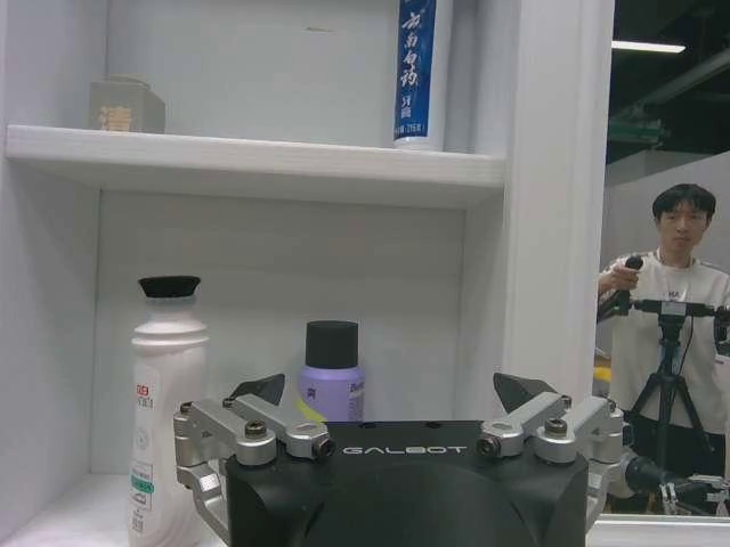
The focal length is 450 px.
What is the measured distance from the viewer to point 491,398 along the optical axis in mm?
243

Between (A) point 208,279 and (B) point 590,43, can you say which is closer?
(B) point 590,43

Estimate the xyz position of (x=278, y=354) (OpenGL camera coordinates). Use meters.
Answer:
(-0.066, -0.053, -0.324)

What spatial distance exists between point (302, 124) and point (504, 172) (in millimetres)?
150

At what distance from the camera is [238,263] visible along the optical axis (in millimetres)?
322

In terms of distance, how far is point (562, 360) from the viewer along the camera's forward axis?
0.222 m

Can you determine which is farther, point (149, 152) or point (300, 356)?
point (300, 356)

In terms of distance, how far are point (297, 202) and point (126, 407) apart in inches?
7.61

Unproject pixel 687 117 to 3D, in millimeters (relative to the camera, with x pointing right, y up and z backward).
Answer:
(2484, 1292, -3450)

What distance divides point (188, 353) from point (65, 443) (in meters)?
0.124

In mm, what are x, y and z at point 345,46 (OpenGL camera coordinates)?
(-17, 166, -311)

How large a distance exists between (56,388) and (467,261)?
27.8 centimetres

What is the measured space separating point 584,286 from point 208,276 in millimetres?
245

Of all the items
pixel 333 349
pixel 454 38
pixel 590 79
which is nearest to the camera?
pixel 590 79

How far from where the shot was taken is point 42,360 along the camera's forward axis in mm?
260

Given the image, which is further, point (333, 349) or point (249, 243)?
point (249, 243)

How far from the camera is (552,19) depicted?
0.740ft

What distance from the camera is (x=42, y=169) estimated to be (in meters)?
0.245

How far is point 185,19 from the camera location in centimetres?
30.5

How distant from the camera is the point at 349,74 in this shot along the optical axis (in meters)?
0.312

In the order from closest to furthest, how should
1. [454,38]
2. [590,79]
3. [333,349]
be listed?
[590,79] → [333,349] → [454,38]

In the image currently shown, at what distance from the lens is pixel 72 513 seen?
10.57 inches

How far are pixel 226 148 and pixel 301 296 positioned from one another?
0.406 ft
